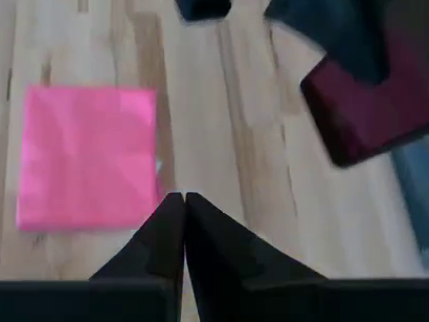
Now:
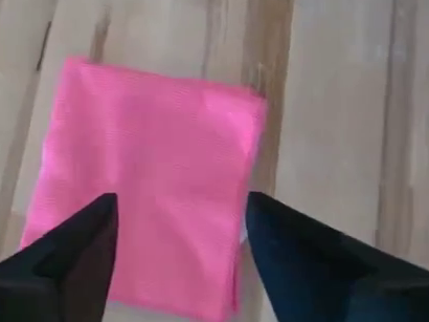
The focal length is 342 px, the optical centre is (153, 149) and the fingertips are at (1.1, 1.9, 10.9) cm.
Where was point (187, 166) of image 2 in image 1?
[117, 136]
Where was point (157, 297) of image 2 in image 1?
[115, 215]
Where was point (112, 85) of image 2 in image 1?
[60, 100]
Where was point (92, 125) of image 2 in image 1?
[52, 125]
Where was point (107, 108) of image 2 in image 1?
[60, 113]
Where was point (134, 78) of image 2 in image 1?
[74, 93]
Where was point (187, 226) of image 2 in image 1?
[124, 170]
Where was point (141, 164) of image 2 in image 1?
[89, 141]
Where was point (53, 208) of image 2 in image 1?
[36, 179]
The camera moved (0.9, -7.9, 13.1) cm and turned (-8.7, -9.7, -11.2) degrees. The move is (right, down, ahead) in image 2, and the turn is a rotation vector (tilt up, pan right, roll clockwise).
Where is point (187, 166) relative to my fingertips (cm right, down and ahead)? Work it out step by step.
Same point in image 1: (117, 136)
Lens distortion: small
Without the rotation = (117, 136) rotated by (8.7, 9.7, 11.2) degrees = (183, 82)
Disparity in y = 82 - 166 = -84 px
Pixels from centre = 82 - 149 = -67 px
Depth = (focal length * move down - pixels from centre * move ahead) / disparity = (342 * (-7.9) - (-67) * 13.1) / (-84) = (-2701.8 - (-877.7)) / (-84) = -1824.1 / (-84) = 21.7 cm
Right of the camera = (x - centre x) * depth / focal length = (187 - 153) * 21.7 / 342 = 2.2 cm
Down from the camera = (y - centre y) * depth / focal length = (166 - 149) * 21.7 / 342 = 1.1 cm
From the fingertips = (right, down, depth) - fingertips = (2.2, 1.1, 21.7) - (1.1, 1.9, 10.9) = (1.1, -0.8, 10.8) cm
Between the fingers? no
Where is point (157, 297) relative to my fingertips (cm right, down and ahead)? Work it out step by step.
Same point in image 1: (115, 215)
Lens distortion: small
Without the rotation = (115, 215) rotated by (8.7, 9.7, 11.2) degrees = (166, 159)
Disparity in y = 159 - 297 = -138 px
Pixels from centre = 159 - 149 = 10 px
Depth = (focal length * move down - pixels from centre * move ahead) / disparity = (342 * (-7.9) - 10 * 13.1) / (-138) = (-2701.8 - 131) / (-138) = -2832.8 / (-138) = 20.5 cm
Right of the camera = (x - centre x) * depth / focal length = (157 - 153) * 20.5 / 342 = 0.2 cm
Down from the camera = (y - centre y) * depth / focal length = (297 - 149) * 20.5 / 342 = 8.9 cm
From the fingertips = (right, down, depth) - fingertips = (0.2, 8.9, 20.5) - (1.1, 1.9, 10.9) = (-0.9, 7.0, 9.6) cm
Between the fingers? no
